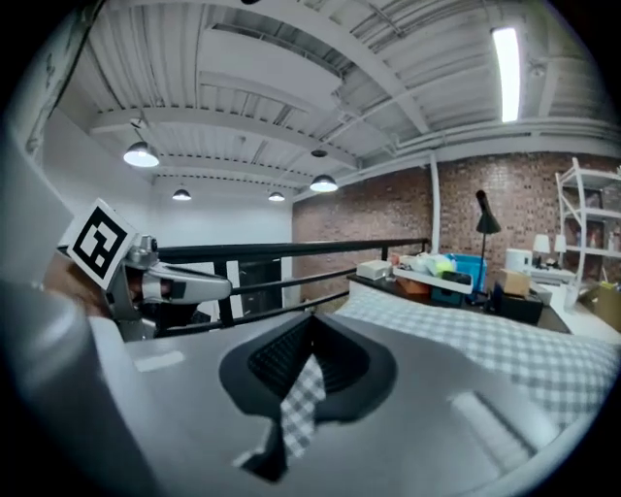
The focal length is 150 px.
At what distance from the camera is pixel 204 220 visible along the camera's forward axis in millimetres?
4606

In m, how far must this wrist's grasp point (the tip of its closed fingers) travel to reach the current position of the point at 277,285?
0.75

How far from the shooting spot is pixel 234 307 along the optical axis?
5083mm

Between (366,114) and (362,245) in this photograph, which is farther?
(366,114)

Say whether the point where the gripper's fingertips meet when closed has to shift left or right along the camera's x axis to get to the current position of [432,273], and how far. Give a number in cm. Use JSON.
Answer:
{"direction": "right", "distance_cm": 60.1}

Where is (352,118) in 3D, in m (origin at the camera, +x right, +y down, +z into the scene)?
(0.667, -2.032, 1.953)

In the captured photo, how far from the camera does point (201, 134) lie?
2.14 m

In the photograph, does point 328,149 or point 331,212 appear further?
point 331,212

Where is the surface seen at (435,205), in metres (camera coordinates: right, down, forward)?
(2.074, -0.616, 2.007)

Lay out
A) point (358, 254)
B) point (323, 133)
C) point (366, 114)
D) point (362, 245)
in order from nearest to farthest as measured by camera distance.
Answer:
1. point (362, 245)
2. point (366, 114)
3. point (323, 133)
4. point (358, 254)

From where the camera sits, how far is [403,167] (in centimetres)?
252.3

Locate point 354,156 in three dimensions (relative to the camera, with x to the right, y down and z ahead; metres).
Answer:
(1.088, -2.188, 3.380)

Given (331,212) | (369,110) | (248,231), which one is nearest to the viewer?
(369,110)

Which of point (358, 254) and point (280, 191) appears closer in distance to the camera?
point (358, 254)

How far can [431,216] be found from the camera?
218.8cm

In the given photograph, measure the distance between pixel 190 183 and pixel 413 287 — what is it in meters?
6.39

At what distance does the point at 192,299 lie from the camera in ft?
0.41

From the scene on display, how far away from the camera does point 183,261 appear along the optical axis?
0.51 m

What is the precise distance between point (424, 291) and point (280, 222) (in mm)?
6386

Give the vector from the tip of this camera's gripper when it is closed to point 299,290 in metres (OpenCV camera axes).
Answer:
(-0.579, 2.159, 6.296)

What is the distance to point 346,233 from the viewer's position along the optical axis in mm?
4020

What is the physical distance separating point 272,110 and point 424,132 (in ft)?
8.06

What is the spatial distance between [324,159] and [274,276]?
5.25 meters

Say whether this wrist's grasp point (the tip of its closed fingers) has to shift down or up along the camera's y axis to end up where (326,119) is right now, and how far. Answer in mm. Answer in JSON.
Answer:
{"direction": "up", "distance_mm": 2144}

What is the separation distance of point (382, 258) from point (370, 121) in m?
2.31

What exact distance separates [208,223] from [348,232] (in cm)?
491.8

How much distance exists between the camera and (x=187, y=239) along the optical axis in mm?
4327
